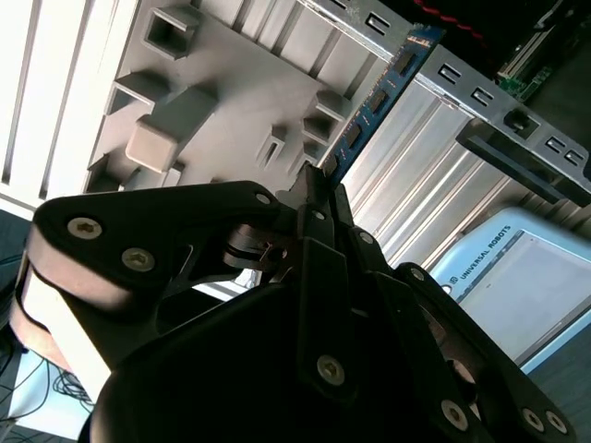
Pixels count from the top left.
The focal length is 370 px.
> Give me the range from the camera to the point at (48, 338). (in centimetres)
8.5
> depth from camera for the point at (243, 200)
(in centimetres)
11.1
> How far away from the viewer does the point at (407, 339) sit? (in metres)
0.083
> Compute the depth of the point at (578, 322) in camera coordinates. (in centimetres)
48.4
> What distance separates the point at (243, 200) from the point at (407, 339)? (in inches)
2.3
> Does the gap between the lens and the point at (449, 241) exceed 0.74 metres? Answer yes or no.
No
